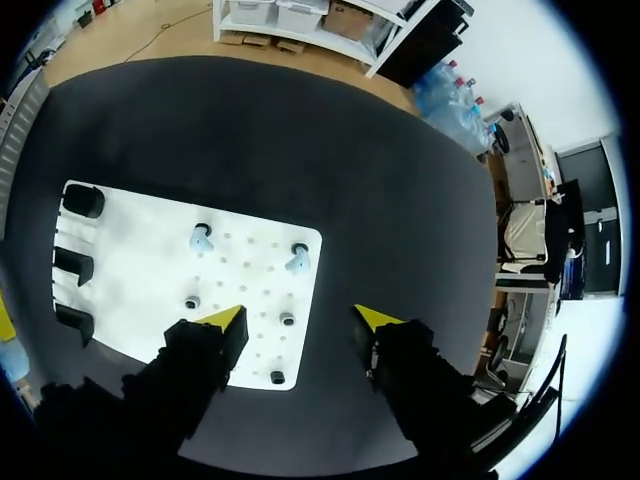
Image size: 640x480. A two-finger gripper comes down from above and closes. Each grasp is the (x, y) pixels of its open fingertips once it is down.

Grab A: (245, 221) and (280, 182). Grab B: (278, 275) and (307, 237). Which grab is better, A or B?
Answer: B

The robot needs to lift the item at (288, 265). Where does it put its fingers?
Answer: [[270, 251], [318, 260]]

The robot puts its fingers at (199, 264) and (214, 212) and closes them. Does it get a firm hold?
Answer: Yes

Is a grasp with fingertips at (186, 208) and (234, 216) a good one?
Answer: No

